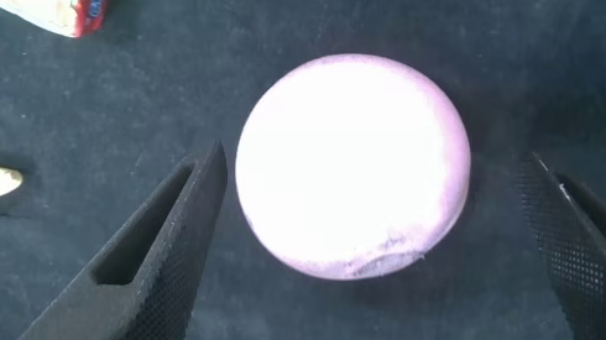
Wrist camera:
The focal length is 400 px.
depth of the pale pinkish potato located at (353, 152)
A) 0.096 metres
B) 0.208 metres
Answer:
A)
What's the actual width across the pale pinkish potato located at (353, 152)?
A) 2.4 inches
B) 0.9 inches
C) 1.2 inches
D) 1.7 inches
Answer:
A)
